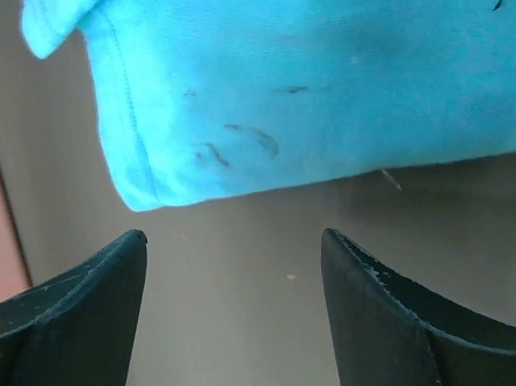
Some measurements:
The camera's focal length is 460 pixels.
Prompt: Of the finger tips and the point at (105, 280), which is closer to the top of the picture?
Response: The finger tips.

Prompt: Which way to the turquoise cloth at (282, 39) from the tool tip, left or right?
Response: Right.

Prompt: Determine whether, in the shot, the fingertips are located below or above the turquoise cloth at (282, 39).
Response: Below.

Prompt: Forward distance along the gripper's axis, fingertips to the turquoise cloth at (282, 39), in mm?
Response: 44 mm.

